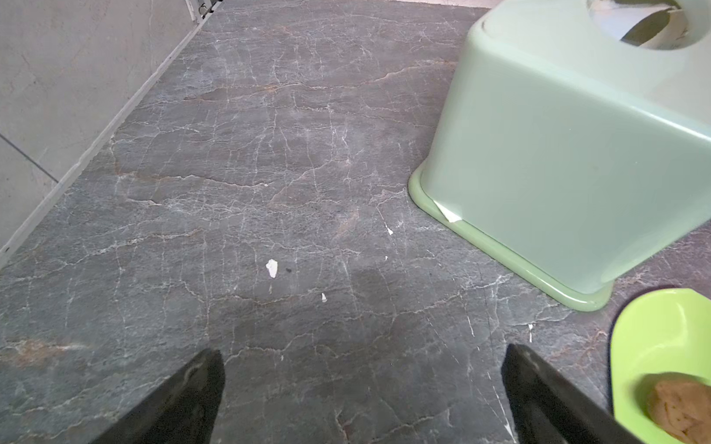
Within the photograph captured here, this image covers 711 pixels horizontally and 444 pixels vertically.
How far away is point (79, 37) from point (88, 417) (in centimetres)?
28.3

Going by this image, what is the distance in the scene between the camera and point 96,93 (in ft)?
0.867

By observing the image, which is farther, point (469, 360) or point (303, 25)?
point (303, 25)

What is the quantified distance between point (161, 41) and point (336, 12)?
20.4 cm

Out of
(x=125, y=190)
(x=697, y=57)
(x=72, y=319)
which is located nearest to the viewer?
(x=697, y=57)

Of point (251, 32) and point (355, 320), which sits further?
point (251, 32)

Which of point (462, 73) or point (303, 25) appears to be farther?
point (303, 25)

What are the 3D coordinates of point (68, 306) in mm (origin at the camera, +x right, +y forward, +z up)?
(-149, 159, -41)

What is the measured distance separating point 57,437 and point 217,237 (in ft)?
0.322

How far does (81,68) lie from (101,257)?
7.46 inches

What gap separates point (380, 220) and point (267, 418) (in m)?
0.109

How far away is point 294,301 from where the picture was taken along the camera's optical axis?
0.520ft

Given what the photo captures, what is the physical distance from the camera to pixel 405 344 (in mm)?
147

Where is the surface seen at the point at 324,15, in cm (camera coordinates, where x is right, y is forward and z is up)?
(-3.4, 31.3, 21.6)

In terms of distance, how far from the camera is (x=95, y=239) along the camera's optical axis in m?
0.178

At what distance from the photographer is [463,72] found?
12.0 cm

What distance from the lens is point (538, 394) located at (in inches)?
3.19

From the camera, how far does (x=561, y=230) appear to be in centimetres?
13.6

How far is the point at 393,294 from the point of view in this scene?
0.160m

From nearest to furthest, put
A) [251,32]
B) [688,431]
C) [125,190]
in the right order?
1. [688,431]
2. [125,190]
3. [251,32]

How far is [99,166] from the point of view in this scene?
208mm

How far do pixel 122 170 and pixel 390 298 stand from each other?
0.199 metres

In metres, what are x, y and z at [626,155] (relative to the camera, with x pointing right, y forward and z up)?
(0.096, 0.099, 0.022)
